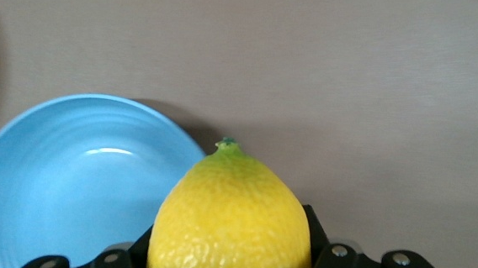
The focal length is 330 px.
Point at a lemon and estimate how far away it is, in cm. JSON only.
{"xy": [230, 236], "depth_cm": 9.9}
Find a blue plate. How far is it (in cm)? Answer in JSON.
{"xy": [86, 166], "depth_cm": 23.4}
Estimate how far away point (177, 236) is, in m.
0.102
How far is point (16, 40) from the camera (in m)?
0.254
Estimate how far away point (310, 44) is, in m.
0.225
